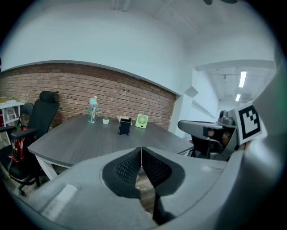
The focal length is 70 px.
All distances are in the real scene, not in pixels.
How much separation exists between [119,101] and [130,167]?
99.7 centimetres

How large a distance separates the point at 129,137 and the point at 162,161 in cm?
51.0

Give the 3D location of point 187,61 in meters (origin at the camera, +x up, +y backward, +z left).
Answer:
(1.300, -1.250, -1.093)

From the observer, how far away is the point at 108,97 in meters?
0.896

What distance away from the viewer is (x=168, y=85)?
1144 millimetres

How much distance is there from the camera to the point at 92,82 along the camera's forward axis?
0.752 metres

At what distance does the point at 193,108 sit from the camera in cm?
175.1

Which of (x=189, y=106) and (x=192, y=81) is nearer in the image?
(x=192, y=81)

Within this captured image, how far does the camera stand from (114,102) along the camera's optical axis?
941 millimetres

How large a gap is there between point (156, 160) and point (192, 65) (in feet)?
6.474

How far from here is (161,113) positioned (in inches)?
53.70

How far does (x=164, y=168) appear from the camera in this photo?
0.202ft

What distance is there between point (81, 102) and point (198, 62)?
2.353 metres

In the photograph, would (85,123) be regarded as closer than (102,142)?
No

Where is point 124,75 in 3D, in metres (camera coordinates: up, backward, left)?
(0.583, -0.925, 0.288)

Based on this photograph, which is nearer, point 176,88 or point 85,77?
point 85,77

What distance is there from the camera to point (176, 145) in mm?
532
